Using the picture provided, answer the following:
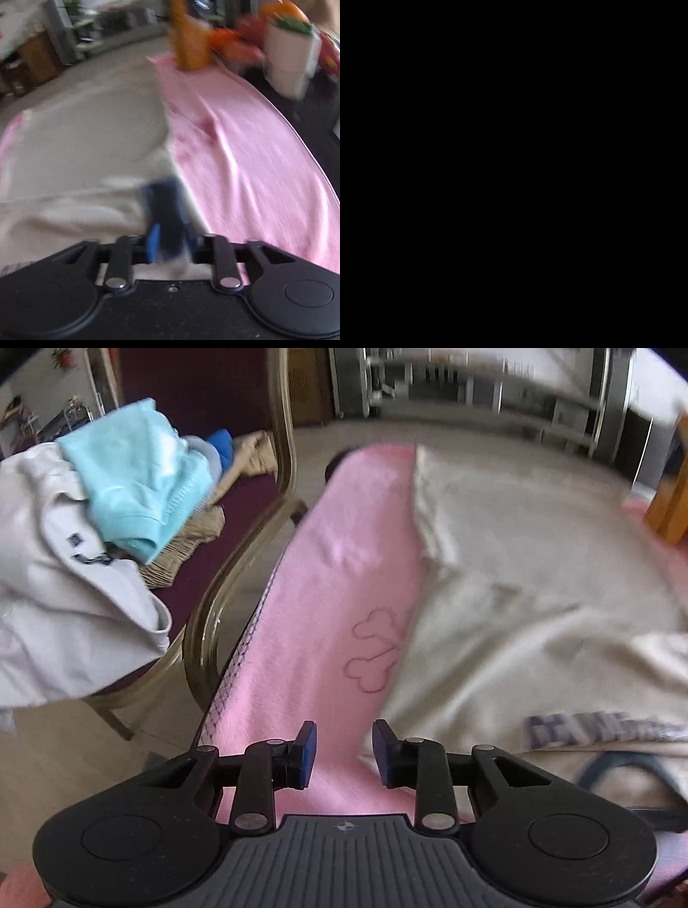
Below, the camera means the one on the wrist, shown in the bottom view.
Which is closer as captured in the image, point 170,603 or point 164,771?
point 164,771

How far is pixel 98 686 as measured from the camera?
18.8cm

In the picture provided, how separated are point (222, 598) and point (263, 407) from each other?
0.985 feet

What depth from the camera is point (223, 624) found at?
26.4 centimetres

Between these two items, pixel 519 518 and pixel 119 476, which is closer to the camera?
pixel 119 476

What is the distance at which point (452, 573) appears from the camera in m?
0.258

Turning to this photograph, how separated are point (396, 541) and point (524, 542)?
145 millimetres

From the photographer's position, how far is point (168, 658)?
23.5cm

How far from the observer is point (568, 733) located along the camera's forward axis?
0.168 m

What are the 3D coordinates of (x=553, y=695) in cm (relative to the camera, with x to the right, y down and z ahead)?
(14.2, 3.0, 18.6)

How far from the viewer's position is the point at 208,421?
35.2 cm

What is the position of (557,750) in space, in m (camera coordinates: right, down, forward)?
(0.136, 0.064, 0.168)

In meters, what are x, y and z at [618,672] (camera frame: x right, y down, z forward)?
(0.220, 0.017, 0.189)

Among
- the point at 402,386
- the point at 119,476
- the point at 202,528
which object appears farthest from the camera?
the point at 402,386

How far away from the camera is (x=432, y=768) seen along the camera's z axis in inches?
3.27

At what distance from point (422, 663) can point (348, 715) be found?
0.194 feet

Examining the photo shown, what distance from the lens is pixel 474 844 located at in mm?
51

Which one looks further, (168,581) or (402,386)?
(402,386)

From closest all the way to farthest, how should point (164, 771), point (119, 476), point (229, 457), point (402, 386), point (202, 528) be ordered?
1. point (164, 771)
2. point (119, 476)
3. point (202, 528)
4. point (229, 457)
5. point (402, 386)

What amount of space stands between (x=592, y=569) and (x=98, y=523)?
458mm

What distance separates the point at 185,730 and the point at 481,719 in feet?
1.940

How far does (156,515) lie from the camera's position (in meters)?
0.175

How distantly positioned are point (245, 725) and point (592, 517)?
51.7 cm
